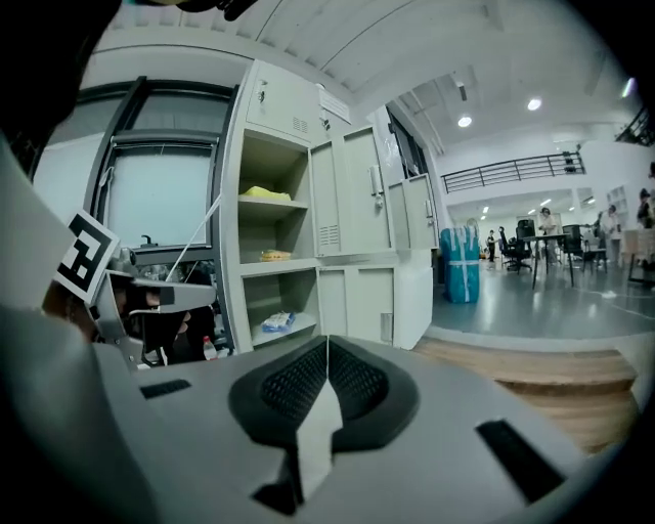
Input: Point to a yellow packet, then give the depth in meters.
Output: (264, 192), 0.480 m
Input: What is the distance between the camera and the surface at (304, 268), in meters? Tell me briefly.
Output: Along the camera's viewing axis, the surface at (304, 268) is 0.491 m out.
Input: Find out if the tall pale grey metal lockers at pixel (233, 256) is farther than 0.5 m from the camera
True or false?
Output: False.
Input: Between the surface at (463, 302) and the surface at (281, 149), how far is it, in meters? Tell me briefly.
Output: The straight-line distance between the surface at (281, 149) and the surface at (463, 302) is 2.188 m.
